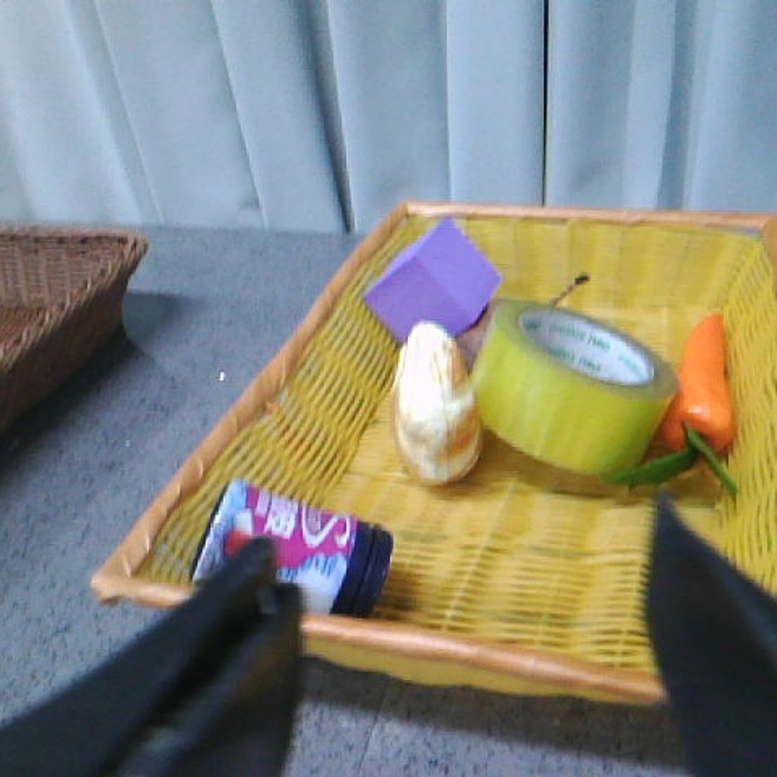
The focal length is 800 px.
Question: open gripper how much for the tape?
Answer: Close to 10.1 cm.

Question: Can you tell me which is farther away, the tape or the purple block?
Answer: That's the purple block.

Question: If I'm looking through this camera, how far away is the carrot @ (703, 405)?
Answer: The camera is 44.0 cm from the carrot @ (703, 405).

